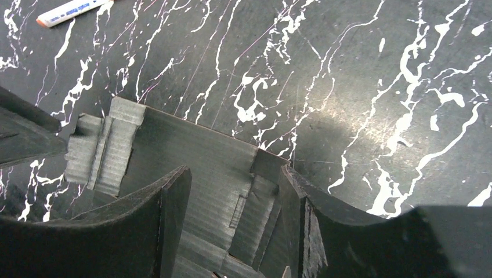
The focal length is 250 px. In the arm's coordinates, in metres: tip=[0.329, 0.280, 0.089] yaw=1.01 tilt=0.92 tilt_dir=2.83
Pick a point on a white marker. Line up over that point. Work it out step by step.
White marker: pixel (64, 13)
Where the gripper would land: (262, 162)
Gap right in the image ≈ -0.211 m
Gap up in the image ≈ 0.158 m
Image right, in the arm's axes = (cos(yaw), sin(yaw)) = (cos(1.01), sin(1.01)) = (0.532, 0.847)
Image up, in the arm's axes = (-sin(yaw), cos(yaw)) = (-0.847, 0.532)
Move = gap right * image right + gap up * image up = -0.211 * (0.532, 0.847) + 0.158 * (-0.847, 0.532) = (-0.246, -0.095) m
Target = tip + move = (0.329, 0.280) + (-0.246, -0.095) = (0.083, 0.185) m
Length of the move = sqrt((-0.246)^2 + (-0.095)^2) = 0.264 m
Lined up before the move (within 0.02 m)? 0.264 >= 0.02, so no
